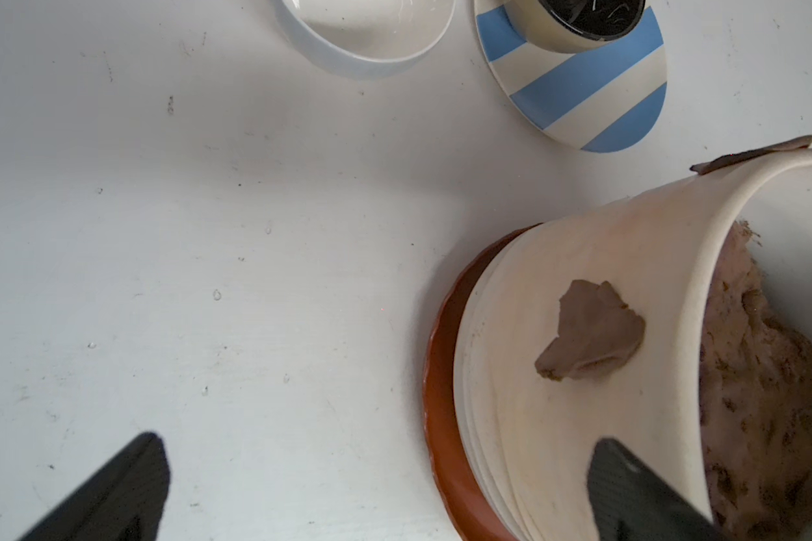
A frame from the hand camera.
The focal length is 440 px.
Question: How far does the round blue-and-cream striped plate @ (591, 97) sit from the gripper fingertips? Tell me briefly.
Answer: Something like 14.1 inches.

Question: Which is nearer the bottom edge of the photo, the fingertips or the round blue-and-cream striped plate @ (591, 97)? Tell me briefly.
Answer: The fingertips are closer to the bottom edge than the round blue-and-cream striped plate @ (591, 97).

